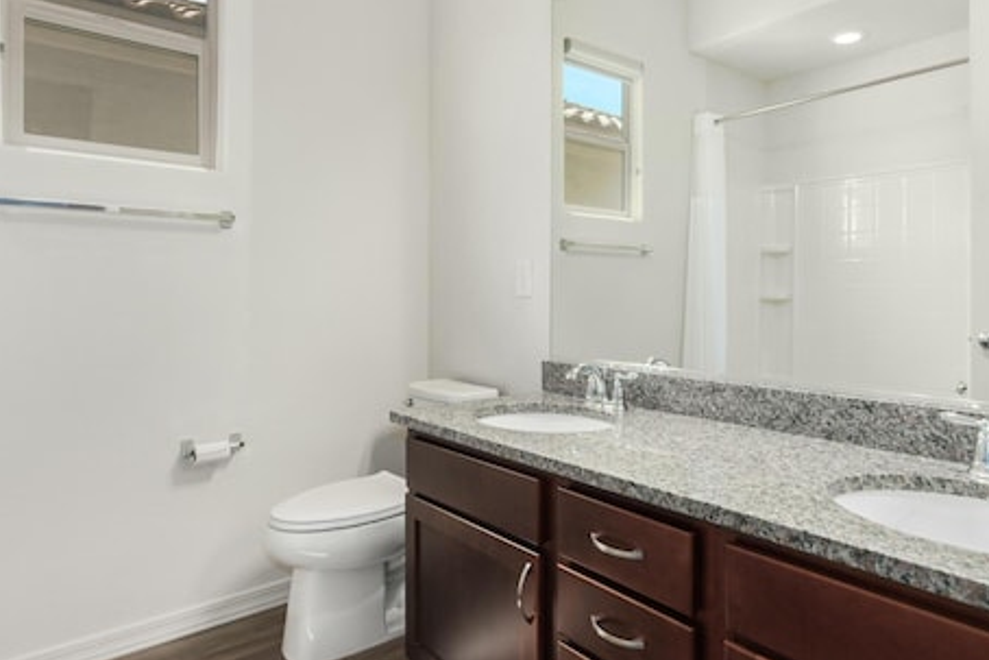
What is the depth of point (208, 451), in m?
2.100
